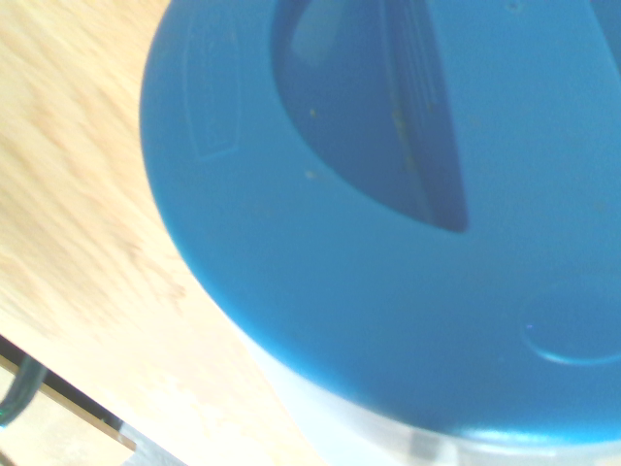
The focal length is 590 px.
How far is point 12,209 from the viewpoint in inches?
13.35

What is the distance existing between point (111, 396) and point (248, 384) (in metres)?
0.10

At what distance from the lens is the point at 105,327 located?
1.267ft

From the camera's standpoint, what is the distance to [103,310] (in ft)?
1.25

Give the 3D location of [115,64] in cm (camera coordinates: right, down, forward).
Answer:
(-10.1, -8.4, 30.7)

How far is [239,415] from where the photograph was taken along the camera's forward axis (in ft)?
1.43

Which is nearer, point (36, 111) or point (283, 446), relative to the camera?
point (36, 111)

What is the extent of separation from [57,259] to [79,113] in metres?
0.10

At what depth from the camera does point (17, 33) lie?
0.970 ft

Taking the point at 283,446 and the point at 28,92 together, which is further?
the point at 283,446

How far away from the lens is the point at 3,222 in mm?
342

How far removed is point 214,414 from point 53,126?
233 mm

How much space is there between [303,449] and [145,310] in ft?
0.58

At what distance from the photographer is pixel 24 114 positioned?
1.031 ft

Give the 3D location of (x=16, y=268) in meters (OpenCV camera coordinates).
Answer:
(-0.177, 0.025, 0.357)

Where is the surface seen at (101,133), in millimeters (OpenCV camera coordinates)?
(-115, -51, 323)

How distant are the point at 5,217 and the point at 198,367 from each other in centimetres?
15.8

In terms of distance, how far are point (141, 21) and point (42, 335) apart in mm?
212

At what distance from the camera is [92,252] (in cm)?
35.9

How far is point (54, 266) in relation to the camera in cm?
36.0
